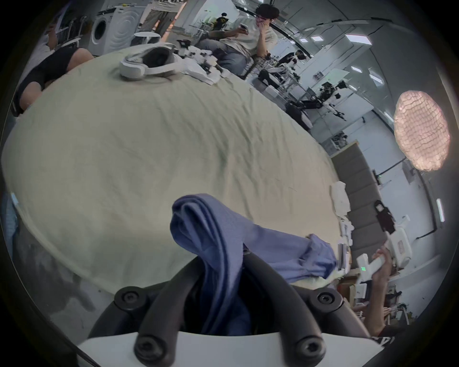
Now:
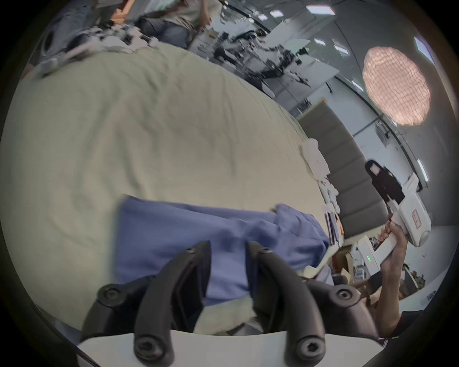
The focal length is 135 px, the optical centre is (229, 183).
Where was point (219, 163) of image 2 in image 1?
[285, 204]
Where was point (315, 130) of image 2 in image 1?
[345, 170]
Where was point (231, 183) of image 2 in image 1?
[290, 217]
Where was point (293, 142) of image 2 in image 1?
[326, 183]
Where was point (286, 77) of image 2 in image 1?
[324, 109]
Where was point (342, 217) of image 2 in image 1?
[353, 250]
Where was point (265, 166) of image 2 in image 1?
[307, 206]
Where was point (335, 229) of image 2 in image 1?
[344, 258]
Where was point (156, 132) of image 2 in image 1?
[255, 180]
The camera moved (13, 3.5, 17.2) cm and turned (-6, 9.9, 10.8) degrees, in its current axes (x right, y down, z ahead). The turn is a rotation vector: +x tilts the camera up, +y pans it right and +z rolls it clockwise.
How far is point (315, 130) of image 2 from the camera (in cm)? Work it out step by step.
Match in image 1: (345, 170)
Lens distortion: too large to triangulate
Depth by eye ≈ 97.4 cm
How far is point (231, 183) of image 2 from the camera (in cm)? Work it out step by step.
Match in image 1: (290, 217)
Lens distortion: too large to triangulate
Depth by eye ≈ 25.9 cm
